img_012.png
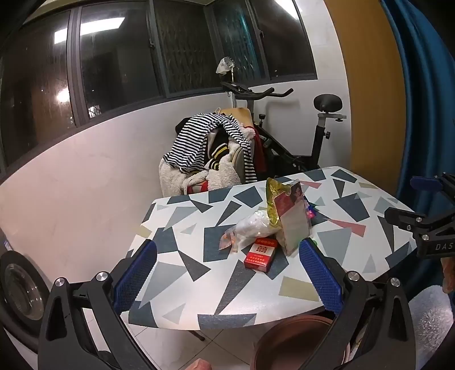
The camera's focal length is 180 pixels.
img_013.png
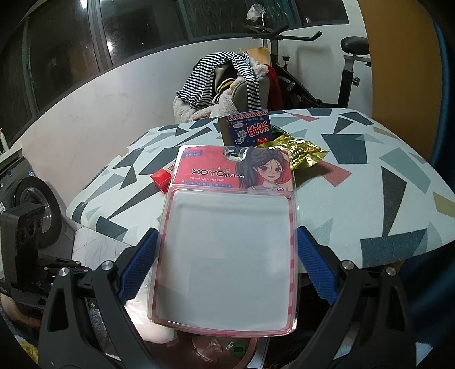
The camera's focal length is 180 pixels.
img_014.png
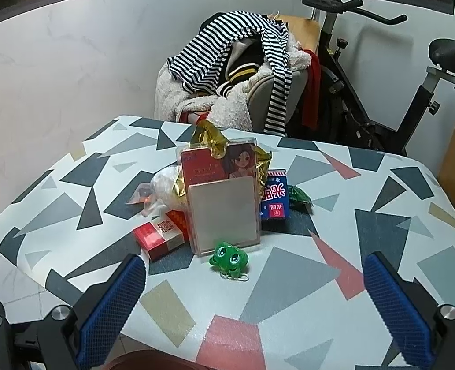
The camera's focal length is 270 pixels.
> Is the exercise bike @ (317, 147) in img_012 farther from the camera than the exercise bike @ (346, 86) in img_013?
yes
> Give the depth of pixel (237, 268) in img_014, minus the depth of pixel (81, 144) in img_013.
-0.552 metres
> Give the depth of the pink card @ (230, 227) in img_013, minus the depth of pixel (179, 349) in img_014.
-0.164 metres
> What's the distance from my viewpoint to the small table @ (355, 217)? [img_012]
0.427 metres
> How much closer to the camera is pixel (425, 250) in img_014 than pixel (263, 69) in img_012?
1.028 metres
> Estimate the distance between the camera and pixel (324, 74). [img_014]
1.148 metres
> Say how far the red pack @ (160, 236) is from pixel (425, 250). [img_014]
0.435 metres
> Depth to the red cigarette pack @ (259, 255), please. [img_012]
0.382 metres
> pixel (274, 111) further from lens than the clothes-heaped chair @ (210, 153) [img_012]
yes
